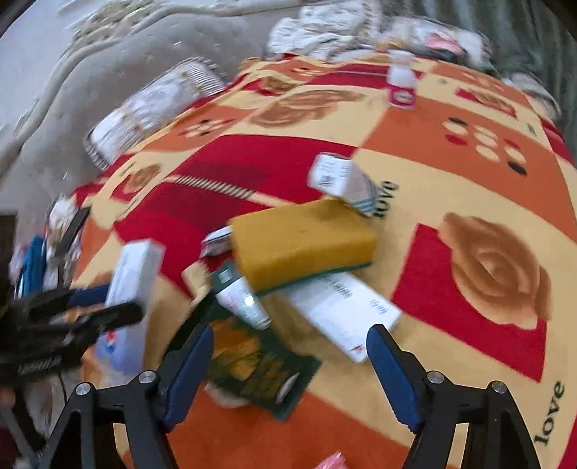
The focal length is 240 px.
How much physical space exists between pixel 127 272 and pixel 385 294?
204 millimetres

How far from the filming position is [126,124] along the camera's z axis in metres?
0.70

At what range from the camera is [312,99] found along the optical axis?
1.393ft

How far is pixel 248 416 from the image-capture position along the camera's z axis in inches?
5.13

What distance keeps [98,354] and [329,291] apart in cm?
20.0

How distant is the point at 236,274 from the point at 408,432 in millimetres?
169

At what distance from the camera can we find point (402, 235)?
195 mm

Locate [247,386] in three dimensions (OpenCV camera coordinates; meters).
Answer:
(-0.023, 0.086, 0.118)

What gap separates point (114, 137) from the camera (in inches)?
27.12

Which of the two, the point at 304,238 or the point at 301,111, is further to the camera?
the point at 301,111

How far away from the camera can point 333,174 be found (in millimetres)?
166

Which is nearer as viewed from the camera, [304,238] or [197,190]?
[304,238]

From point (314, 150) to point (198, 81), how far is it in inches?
34.30

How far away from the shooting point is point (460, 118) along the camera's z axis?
306 mm

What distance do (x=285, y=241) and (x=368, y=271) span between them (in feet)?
0.24

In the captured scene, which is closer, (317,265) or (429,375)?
(429,375)

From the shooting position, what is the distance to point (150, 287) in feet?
0.56

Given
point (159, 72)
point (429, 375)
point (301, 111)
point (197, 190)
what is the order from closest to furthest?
point (429, 375), point (197, 190), point (301, 111), point (159, 72)

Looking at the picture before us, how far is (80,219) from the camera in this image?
0.47 meters

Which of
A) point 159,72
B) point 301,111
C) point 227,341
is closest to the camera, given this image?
point 227,341

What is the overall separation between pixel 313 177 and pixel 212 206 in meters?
0.15

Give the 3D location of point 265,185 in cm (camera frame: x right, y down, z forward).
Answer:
(-2.6, -5.7, 27.8)

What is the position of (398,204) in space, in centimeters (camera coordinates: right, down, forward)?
(10.5, -3.2, 21.8)
